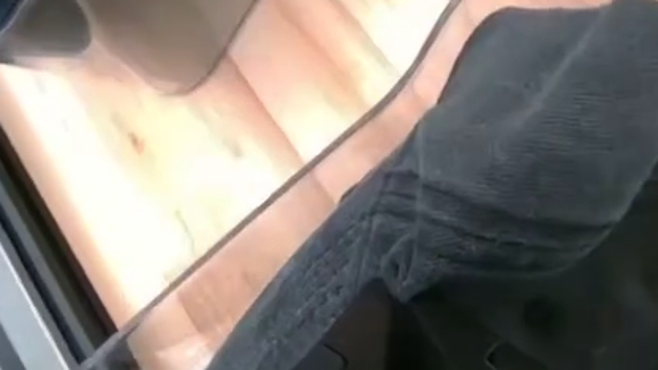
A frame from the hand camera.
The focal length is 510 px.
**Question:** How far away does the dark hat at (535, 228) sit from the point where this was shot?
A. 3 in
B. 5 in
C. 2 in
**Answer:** A

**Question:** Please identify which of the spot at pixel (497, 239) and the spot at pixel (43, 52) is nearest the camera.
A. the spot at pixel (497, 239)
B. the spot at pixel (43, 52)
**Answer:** A

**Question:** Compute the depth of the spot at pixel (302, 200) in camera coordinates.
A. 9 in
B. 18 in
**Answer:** A

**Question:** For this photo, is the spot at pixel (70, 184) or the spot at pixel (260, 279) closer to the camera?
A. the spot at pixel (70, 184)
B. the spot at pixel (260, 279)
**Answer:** B

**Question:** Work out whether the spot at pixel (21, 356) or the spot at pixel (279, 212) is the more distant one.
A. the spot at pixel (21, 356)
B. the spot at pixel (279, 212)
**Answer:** A

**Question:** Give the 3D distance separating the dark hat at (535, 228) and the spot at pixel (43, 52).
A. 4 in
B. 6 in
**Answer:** B

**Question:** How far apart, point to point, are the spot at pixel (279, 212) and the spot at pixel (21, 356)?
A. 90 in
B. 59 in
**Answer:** B

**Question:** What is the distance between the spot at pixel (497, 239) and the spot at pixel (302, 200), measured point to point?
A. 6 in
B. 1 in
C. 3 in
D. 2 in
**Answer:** A

